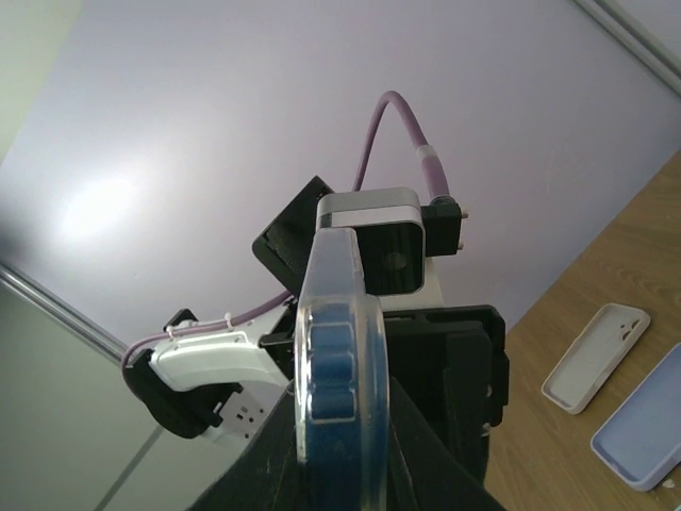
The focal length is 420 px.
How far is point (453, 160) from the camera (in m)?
0.733
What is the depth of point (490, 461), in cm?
56.6
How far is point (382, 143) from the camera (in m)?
0.733
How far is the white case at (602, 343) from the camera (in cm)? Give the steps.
Physical size ≈ 15.4 cm
Endpoints: (556, 403), (631, 307)
Size in the image = √((631 - 556)² + (403 - 307)²) = 122 px
Distance = focal length · physical size / size in the image = 420 · 15.4 / 122 = 53.0 cm
